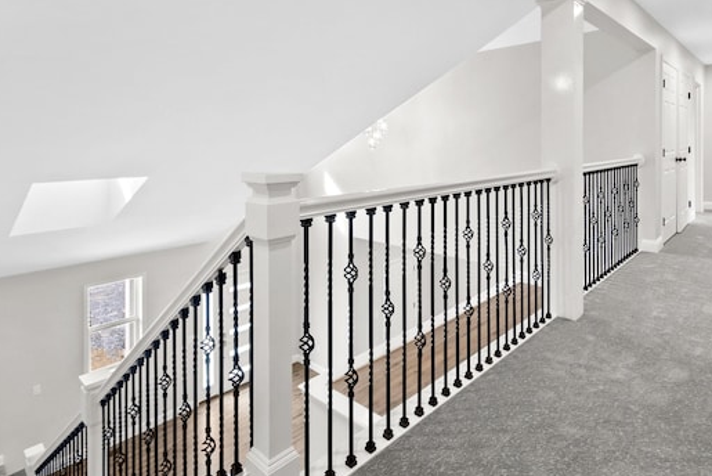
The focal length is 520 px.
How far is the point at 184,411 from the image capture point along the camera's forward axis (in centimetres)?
221

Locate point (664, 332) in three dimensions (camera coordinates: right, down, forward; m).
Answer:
(1.85, 0.57, 3.11)

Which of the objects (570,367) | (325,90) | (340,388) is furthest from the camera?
(340,388)

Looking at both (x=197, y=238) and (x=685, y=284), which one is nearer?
(x=685, y=284)

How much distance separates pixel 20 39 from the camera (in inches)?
113

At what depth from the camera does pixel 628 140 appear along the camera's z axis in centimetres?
551

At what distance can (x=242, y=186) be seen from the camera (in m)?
6.54

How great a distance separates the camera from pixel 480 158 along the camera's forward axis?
21.7 feet

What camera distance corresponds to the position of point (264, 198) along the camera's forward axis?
1431 millimetres

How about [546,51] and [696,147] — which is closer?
[546,51]

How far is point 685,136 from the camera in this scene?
668 cm

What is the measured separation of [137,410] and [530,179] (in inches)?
99.8

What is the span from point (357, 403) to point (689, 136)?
582 cm

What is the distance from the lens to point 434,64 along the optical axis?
17.0 feet

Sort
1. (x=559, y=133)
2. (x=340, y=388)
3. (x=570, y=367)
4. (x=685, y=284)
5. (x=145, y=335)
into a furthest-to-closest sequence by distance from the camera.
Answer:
1. (x=340, y=388)
2. (x=685, y=284)
3. (x=559, y=133)
4. (x=570, y=367)
5. (x=145, y=335)

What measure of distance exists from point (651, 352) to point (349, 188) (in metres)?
6.03

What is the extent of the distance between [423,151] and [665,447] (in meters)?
5.62

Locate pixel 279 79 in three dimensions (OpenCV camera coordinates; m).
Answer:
(-0.64, -1.33, 4.39)

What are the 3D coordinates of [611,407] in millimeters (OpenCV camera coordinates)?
(1102, 729, 2233)

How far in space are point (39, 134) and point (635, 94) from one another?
18.0 ft

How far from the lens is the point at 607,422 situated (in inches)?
83.2

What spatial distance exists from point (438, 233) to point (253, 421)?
5761 millimetres

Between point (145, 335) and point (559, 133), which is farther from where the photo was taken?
point (559, 133)
